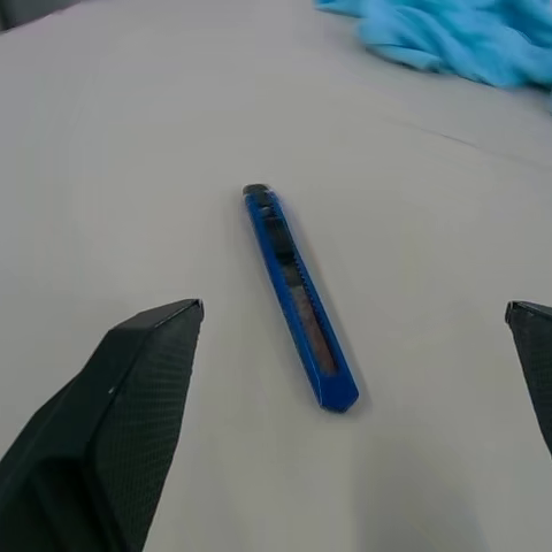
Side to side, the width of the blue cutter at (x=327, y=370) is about 0.6 inches.
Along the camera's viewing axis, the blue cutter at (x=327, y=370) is 6.3 inches out.
